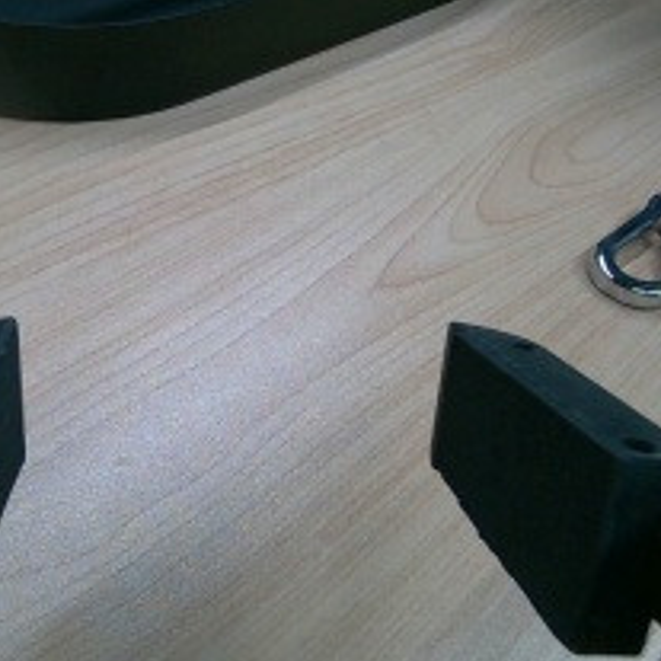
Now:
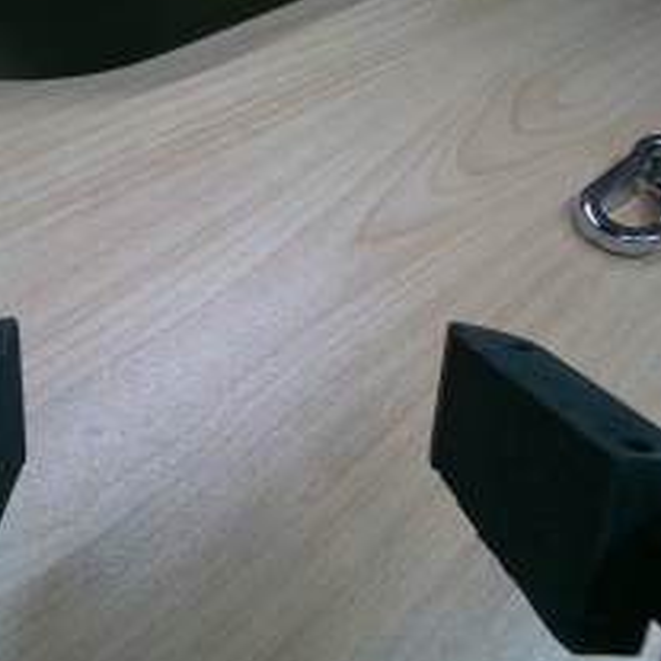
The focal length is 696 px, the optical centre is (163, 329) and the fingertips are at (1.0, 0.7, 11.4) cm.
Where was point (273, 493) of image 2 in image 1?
[293, 528]
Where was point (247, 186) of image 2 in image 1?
[273, 230]
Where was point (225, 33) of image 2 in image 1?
[254, 81]
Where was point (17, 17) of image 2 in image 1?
[57, 64]
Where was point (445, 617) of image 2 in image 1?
[458, 655]
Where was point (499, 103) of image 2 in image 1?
[517, 156]
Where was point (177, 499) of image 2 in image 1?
[201, 531]
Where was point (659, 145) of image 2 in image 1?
out of view
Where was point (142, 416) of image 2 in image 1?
[169, 450]
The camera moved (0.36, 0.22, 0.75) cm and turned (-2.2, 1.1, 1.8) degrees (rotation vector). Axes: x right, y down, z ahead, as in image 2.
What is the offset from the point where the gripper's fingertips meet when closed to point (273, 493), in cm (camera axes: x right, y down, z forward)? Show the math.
Match in image 1: (293, 528)
Lens distortion: small, but the parallax is too slight for a reliable depth
Estimated depth ≈ 13.1 cm
Right of the camera = (x - centre x) × depth / focal length = (273 - 163) × 13.1 / 696 = 2.1 cm
Down from the camera = (y - centre y) × depth / focal length = (493 - 329) × 13.1 / 696 = 3.1 cm
Offset = (right, down, depth) - fingertips = (2.1, 3.1, 13.1) - (1.0, 0.7, 11.4) = (1.1, 2.4, 1.7) cm
Between the fingers? no
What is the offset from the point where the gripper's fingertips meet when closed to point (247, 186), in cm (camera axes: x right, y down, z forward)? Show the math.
Match in image 1: (273, 230)
Lens distortion: small
Corrected for the turn = (273, 230) rotated by (2.2, -1.1, -1.8) degrees = (256, 200)
Parallax in y = 200 - 186 = 14 px
Pixels from centre = 200 - 329 = -129 px
Depth = (focal length × move down - pixels from centre × move ahead) / parallax = (696 × 0.22 - (-129) × 0.75) / 14 = (153.12 - (-96.75)) / 14 = 249.87 / 14 = 17.8 cm
Right of the camera = (x - centre x) × depth / focal length = (247 - 163) × 17.8 / 696 = 2.1 cm
Down from the camera = (y - centre y) × depth / focal length = (186 - 329) × 17.8 / 696 = -3.7 cm
Offset = (right, down, depth) - fingertips = (2.1, -3.7, 17.8) - (1.0, 0.7, 11.4) = (1.1, -4.4, 6.4) cm
Between the fingers? no
